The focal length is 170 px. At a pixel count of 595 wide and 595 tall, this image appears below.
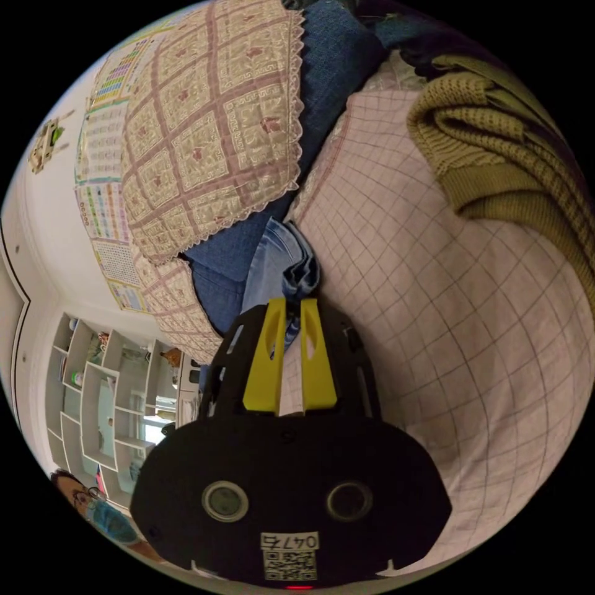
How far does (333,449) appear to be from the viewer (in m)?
0.041

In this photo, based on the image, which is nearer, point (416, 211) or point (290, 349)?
point (416, 211)

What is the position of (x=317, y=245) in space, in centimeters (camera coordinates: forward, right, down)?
(20.5, 2.1, -6.7)

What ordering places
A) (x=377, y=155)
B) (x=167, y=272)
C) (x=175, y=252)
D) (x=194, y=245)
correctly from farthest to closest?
(x=167, y=272) > (x=175, y=252) > (x=194, y=245) > (x=377, y=155)

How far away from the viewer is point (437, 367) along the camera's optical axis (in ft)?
0.232

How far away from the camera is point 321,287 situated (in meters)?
0.185

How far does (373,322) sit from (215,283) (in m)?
0.549

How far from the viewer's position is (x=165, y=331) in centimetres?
92.0

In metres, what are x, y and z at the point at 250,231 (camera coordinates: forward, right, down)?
(0.341, -0.106, -0.147)

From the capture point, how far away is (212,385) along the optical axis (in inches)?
2.53

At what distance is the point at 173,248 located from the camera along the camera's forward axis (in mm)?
436

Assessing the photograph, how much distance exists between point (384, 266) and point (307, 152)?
0.820 ft

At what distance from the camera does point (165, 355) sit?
1486mm

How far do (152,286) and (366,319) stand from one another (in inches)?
32.21

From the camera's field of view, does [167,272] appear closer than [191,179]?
No

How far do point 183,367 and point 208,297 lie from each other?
4.365 feet

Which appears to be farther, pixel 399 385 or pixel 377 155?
pixel 377 155

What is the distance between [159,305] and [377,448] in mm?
930

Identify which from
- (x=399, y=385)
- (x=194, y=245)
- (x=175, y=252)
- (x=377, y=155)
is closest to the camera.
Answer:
(x=399, y=385)

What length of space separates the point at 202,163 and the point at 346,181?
10.24 inches

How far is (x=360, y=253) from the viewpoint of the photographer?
13.8 centimetres

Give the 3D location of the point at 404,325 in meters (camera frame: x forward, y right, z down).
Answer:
(0.095, 0.063, 0.015)

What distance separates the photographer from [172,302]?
619mm
